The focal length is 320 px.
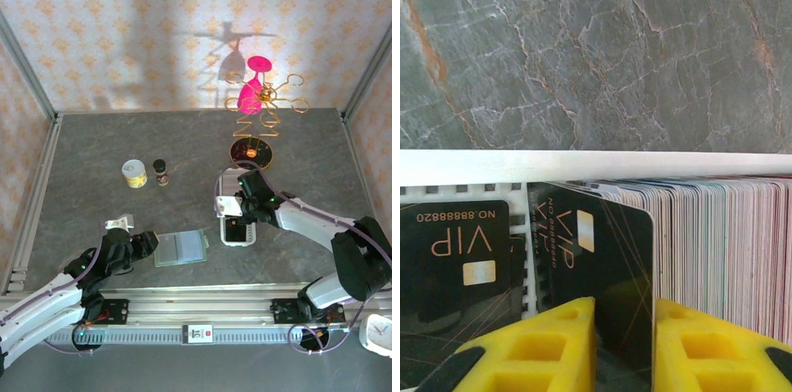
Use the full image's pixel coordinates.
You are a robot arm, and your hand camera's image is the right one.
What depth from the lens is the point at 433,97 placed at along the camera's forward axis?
0.115 metres

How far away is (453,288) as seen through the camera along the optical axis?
119 millimetres

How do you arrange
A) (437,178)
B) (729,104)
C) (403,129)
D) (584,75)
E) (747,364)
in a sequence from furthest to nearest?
(729,104), (584,75), (403,129), (437,178), (747,364)

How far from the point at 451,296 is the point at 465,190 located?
0.038m

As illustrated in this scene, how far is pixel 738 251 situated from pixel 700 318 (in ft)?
0.134

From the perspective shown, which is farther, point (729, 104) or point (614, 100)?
point (729, 104)

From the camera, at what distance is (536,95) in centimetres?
12.8

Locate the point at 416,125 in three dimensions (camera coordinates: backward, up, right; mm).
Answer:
(-114, 24, -61)

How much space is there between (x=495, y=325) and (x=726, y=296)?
8.8cm

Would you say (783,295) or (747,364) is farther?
(783,295)

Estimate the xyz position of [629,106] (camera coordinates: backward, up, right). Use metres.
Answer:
(-0.145, 0.041, 0.016)

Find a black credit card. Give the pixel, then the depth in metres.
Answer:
(601, 249), 0.085 metres

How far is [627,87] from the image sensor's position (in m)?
0.143

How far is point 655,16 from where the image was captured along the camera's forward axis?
0.144 metres

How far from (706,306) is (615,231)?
4.9cm

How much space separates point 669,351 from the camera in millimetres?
63

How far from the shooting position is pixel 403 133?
0.113 m

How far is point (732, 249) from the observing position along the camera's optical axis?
0.104m
